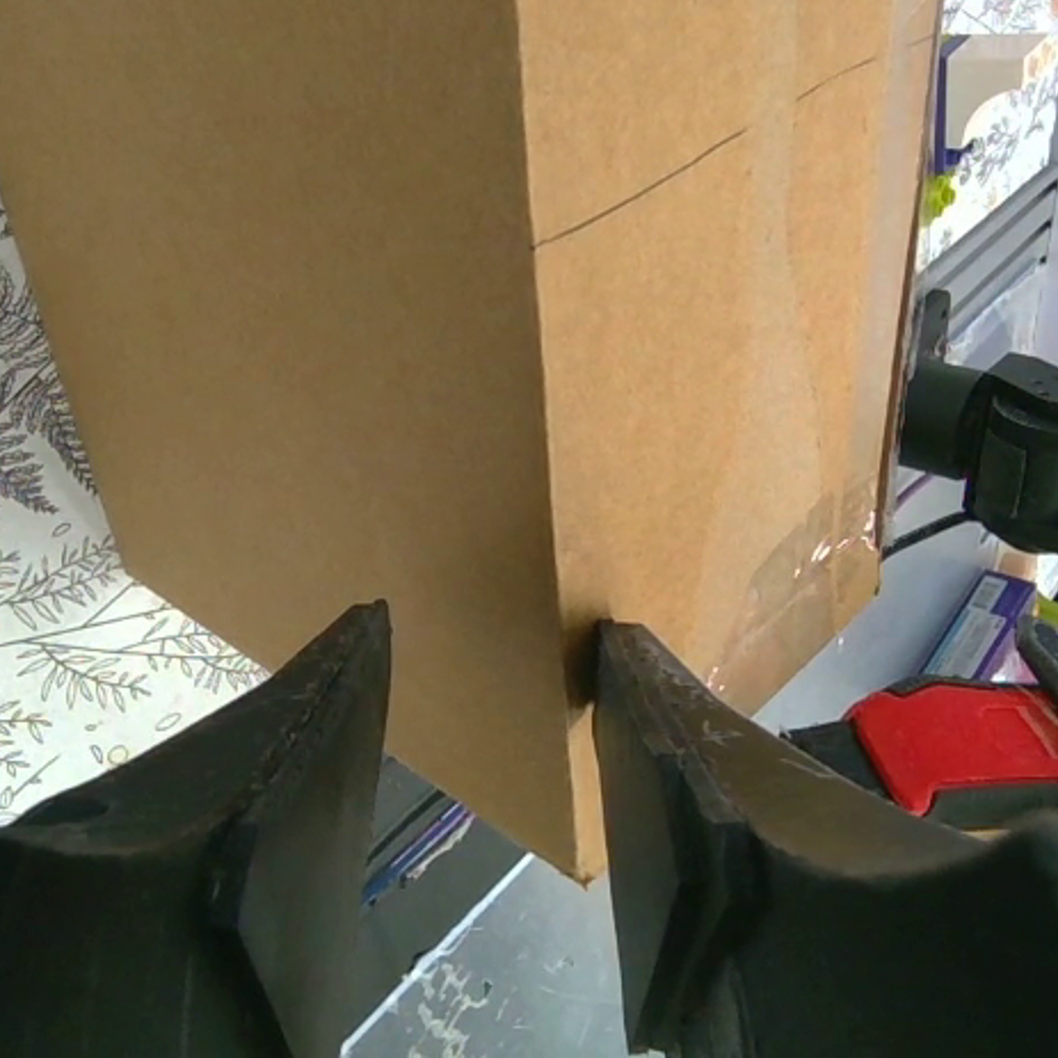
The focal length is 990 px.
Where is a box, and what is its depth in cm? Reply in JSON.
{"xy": [467, 213], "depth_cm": 11.5}
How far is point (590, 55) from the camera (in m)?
0.108
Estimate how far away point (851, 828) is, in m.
0.070
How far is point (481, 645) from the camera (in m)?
0.152
